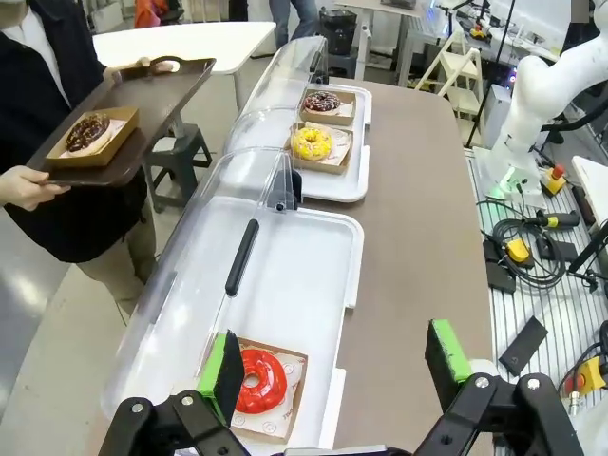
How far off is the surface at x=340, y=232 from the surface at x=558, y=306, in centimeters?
60.7 cm.
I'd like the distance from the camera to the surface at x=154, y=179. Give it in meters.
1.837 m.
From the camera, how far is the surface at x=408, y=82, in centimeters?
238.7 cm.
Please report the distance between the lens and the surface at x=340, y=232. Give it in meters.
0.620 m.
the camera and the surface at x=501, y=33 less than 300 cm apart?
Yes.
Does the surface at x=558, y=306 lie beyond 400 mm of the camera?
Yes.
